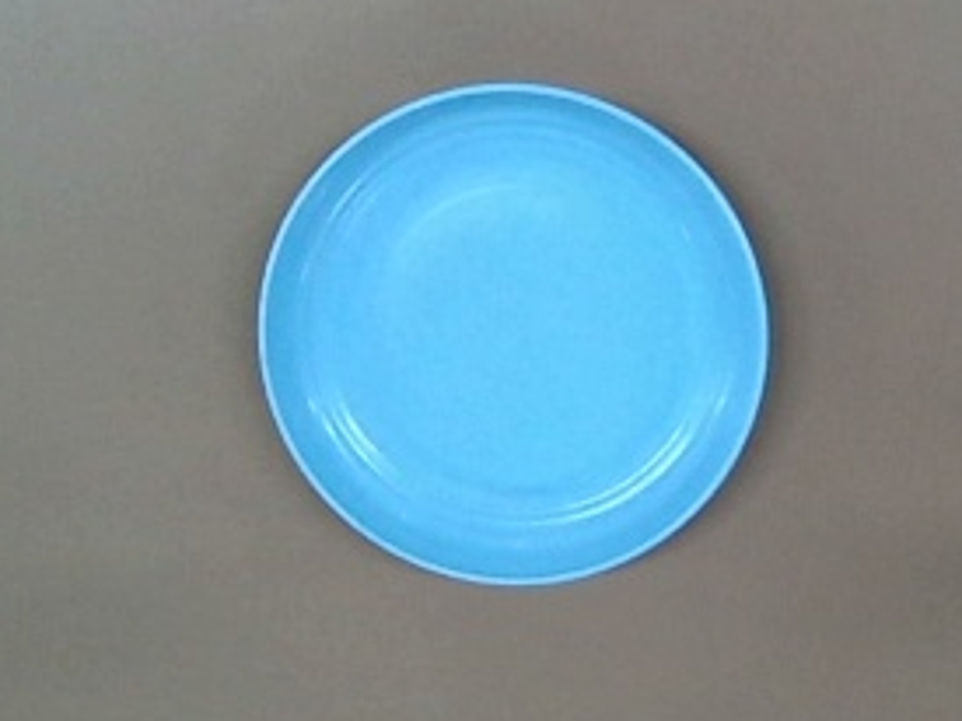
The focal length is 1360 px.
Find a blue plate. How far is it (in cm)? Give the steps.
Position in the image: (508, 313)
Edge pixels: (260, 334), (764, 334)
Size in the image = 764 - 260 = 504 px
Real size ≈ 19.9 cm
Depth = focal length * real size / size in the image = 1360 * 19.9 / 504 = 53.7 cm
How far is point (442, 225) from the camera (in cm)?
54.1
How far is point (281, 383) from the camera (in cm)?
54.1
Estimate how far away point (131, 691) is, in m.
0.585
